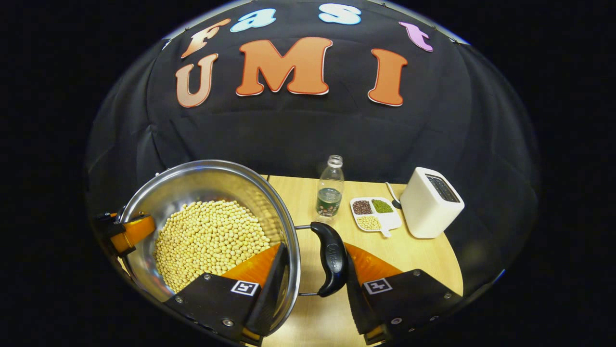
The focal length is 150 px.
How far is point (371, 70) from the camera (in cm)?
40.9
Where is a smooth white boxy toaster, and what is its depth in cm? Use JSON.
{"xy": [430, 200], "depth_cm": 30.8}
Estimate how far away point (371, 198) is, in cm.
50.8
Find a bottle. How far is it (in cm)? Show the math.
Pixel: (330, 187)
Endpoints: (317, 187), (342, 190)
Size in the image = √((342 - 317)² + (190 - 187)²) = 25 px
Actual size ≈ 5.7 cm
Depth = focal length × actual size / size in the image = 150 × 5.7 / 25 = 34.2 cm
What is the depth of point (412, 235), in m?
0.364
